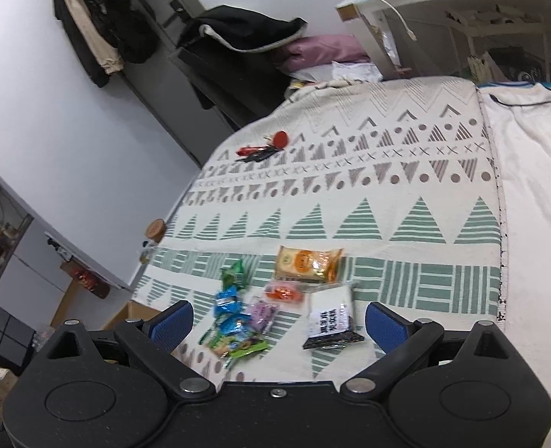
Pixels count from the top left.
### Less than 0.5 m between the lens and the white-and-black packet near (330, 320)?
yep

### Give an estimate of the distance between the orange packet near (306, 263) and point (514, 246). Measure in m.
approx. 0.264 m

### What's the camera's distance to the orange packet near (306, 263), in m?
approx. 0.355 m

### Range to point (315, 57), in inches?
approx. 28.7 in

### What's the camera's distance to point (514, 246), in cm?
approx. 23.8 cm

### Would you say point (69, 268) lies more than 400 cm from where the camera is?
nope

